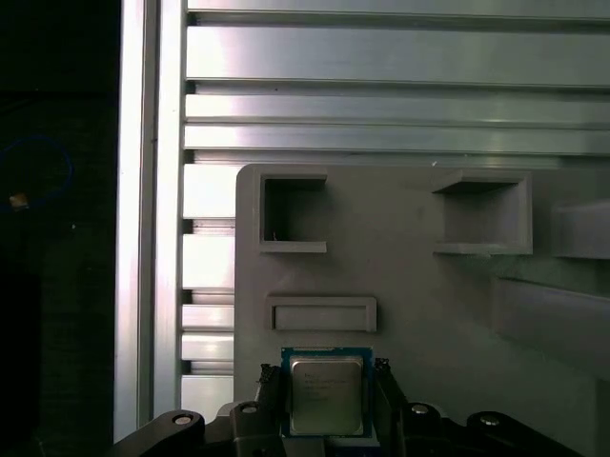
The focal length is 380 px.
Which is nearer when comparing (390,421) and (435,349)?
(390,421)

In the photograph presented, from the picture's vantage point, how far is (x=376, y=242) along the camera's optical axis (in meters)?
0.207

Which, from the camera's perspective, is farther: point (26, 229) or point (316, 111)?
point (26, 229)

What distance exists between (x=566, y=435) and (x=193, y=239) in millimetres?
236

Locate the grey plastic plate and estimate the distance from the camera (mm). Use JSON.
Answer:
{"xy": [411, 305], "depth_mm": 207}

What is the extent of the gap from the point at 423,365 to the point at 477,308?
0.142 feet

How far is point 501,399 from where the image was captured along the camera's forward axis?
0.207 metres

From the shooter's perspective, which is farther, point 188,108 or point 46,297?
point 46,297

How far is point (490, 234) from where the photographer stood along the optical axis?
0.195 metres

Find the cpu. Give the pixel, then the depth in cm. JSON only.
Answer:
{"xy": [325, 396], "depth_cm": 15.0}

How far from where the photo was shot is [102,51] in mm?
1065

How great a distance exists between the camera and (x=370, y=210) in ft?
0.681

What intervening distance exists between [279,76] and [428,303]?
0.153 metres

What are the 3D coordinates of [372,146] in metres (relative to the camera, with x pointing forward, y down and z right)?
(0.216, -0.050, 0.038)

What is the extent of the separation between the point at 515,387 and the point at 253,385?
14.5cm

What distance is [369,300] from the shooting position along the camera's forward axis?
7.74 inches

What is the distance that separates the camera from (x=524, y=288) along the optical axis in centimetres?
18.0

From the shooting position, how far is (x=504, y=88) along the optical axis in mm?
218

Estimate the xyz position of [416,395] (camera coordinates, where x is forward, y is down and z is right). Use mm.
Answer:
(206, 90, 61)
